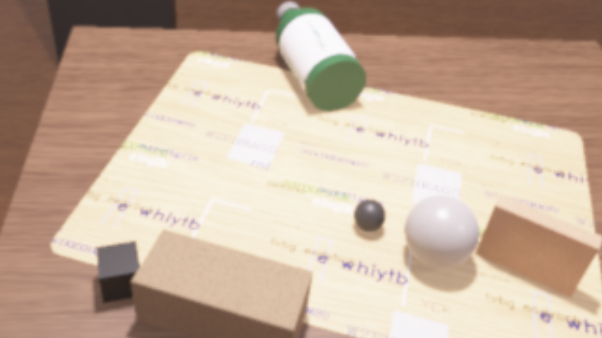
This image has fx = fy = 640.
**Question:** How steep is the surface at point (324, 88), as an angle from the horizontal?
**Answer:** 90°

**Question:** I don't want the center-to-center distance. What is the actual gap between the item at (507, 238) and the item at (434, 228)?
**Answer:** 0.7 centimetres

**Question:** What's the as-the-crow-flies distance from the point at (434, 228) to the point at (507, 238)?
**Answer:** 7.2 centimetres

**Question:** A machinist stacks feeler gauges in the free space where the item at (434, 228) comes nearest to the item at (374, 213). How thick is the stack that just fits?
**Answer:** 2.0 centimetres

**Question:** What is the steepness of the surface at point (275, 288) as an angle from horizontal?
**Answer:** 0°

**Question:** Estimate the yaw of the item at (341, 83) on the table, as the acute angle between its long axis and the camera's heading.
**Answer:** 25°

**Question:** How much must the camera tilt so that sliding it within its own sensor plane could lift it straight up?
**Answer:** 42°

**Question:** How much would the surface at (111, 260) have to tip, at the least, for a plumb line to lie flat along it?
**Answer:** 90°

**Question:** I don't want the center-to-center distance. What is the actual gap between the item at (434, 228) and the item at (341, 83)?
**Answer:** 18.4 centimetres

